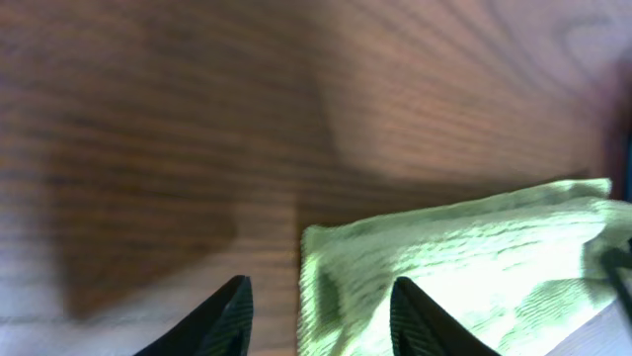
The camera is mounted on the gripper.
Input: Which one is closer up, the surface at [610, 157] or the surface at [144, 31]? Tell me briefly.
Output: The surface at [144, 31] is closest.
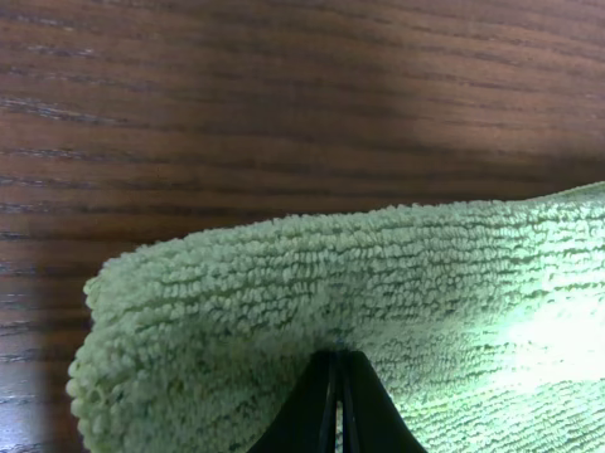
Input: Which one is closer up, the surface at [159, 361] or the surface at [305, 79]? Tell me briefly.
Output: The surface at [159, 361] is closest.
